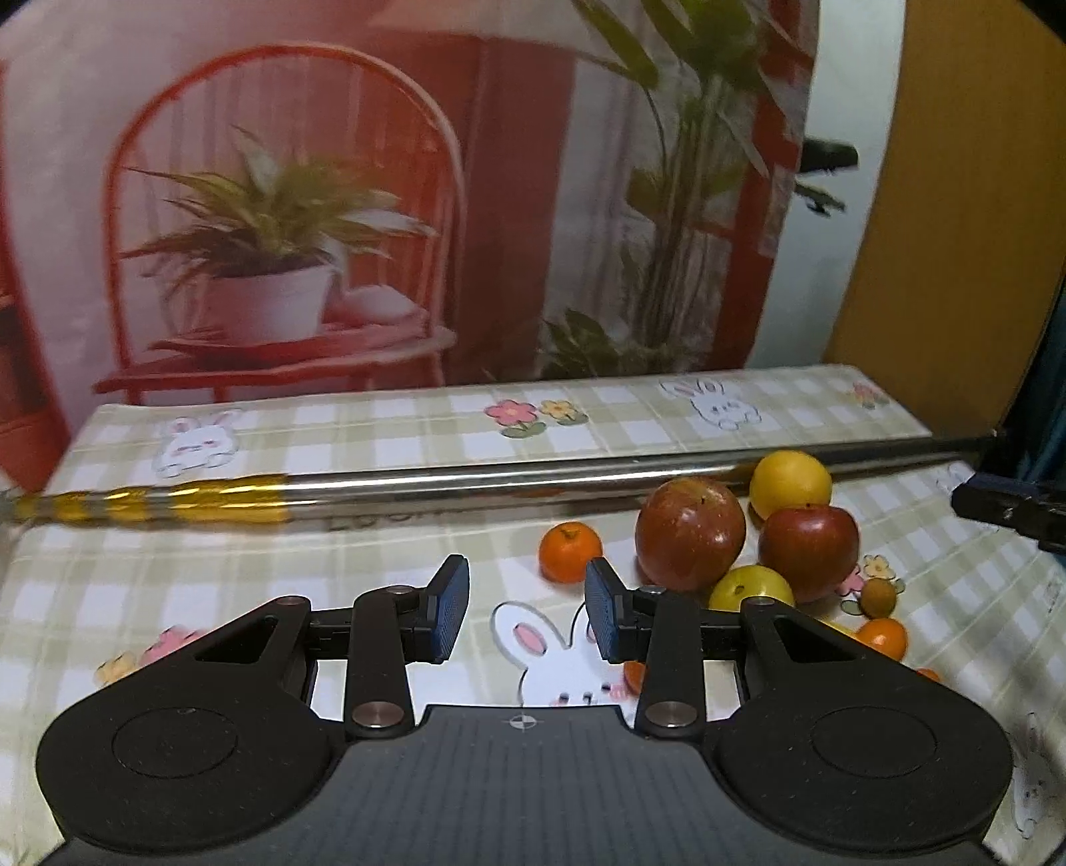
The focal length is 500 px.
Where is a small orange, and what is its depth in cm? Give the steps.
Location: (569, 551)
Opposite edges: (547, 580), (587, 525)
Size in the image = √((587 − 547)² + (580 − 525)²) = 68 px
Actual size ≈ 3.8 cm
Distance from the camera = focal length × actual size ÷ size in the image = 500 × 3.8 ÷ 68 = 27.9 cm
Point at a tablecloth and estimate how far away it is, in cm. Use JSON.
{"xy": [373, 552], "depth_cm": 27.6}
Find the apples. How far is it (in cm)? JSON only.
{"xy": [689, 532], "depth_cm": 24.6}
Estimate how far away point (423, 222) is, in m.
0.500
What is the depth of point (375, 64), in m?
0.368
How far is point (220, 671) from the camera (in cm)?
6.2
